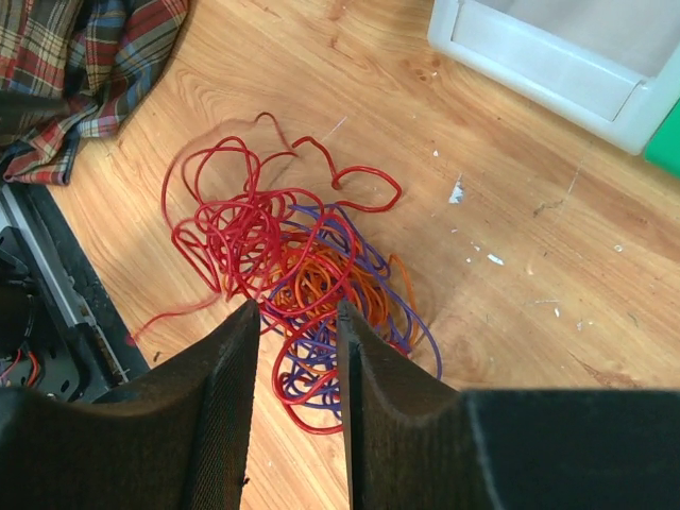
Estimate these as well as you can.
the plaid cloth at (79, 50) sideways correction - left 0.191 metres
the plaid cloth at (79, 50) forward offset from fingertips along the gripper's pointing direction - 0.285 metres
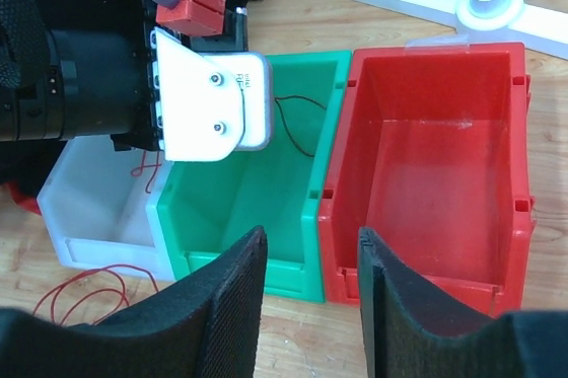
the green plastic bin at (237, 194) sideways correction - left 0.078 metres
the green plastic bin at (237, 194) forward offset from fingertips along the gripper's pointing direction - 0.162 metres
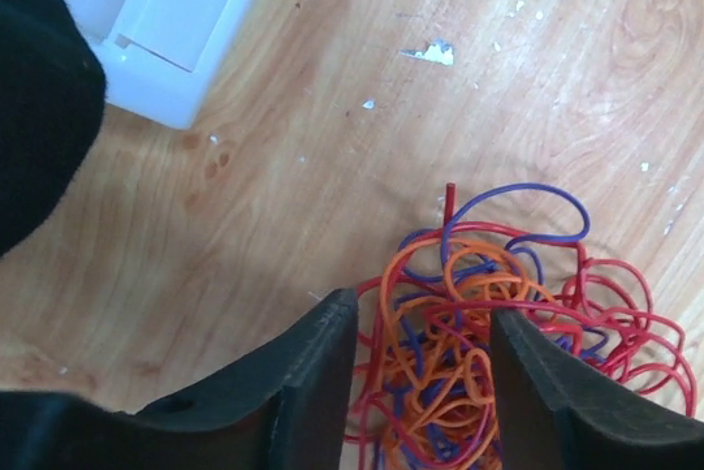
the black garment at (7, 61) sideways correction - left 0.046 metres
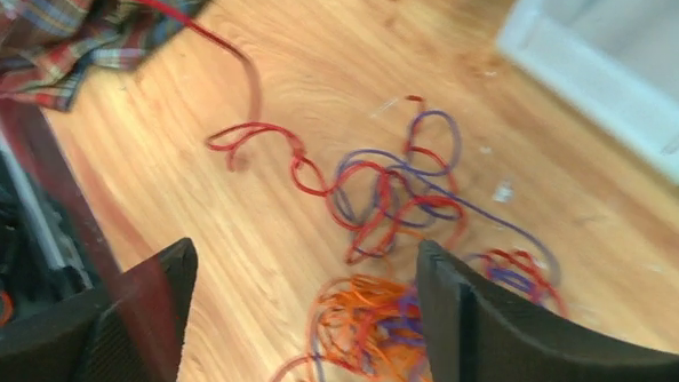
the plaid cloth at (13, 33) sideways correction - left 0.248 metres
